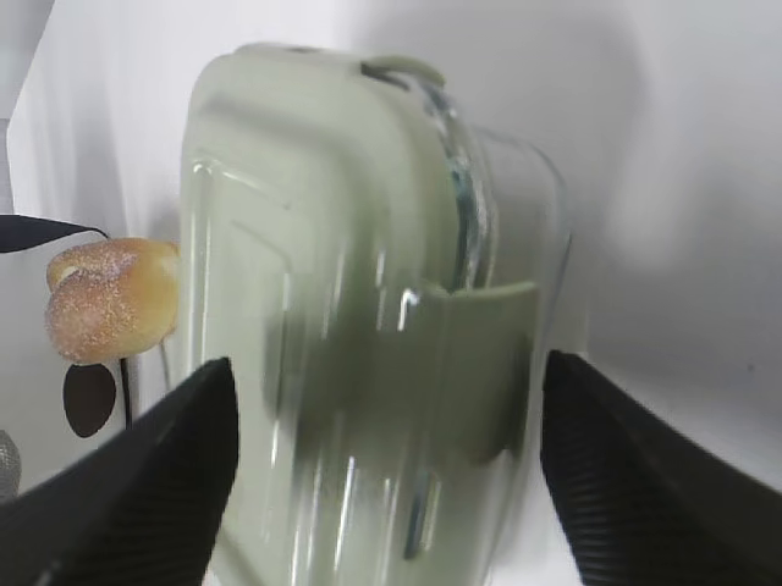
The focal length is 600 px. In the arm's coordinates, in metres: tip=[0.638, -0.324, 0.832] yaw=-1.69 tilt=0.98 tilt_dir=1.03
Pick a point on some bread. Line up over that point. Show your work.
Bread: at (115, 287)
Spot straight below the gripper: (388, 396)
Offset right in the picture ≈ -0.224 m
Offset up in the picture ≈ 0.004 m
Picture right, in the arm's axes = (cos(yaw), sin(yaw)) = (cos(-1.69), sin(-1.69)) = (-0.119, -0.993)
Picture up, in the arm's axes = (-sin(yaw), cos(yaw)) = (0.993, -0.119)
Move = offset right × picture right + offset up × picture up = -0.224 × (-0.119, -0.993) + 0.004 × (0.993, -0.119) = (0.031, 0.222) m
New position = tip + move = (0.638, -0.324) + (0.031, 0.222) = (0.669, -0.102) m
Distance to move = √(0.031² + 0.222²) = 0.224 m
Lined up to begin with (within 0.02 m)? 0.224 ≥ 0.02, so no
